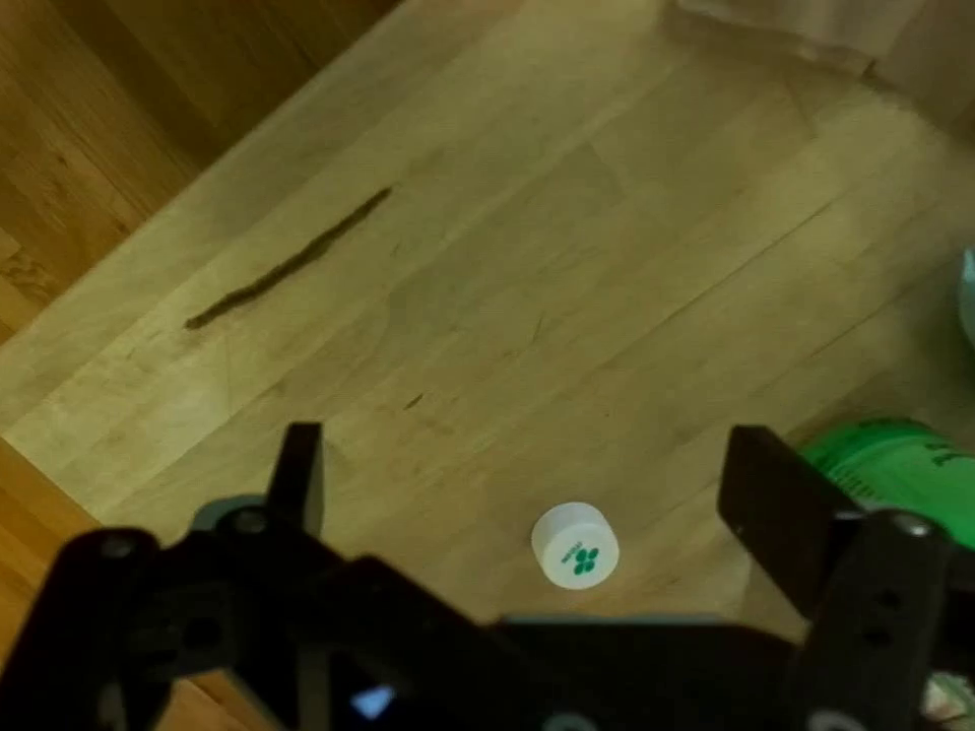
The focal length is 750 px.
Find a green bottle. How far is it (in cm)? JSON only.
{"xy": [932, 483], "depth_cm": 23.6}
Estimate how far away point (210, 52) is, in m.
1.057
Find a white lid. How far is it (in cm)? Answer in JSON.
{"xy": [577, 547], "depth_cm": 27.7}
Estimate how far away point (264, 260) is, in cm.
24.6
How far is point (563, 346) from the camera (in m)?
0.264
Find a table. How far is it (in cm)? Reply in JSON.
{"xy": [436, 336], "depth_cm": 25.9}
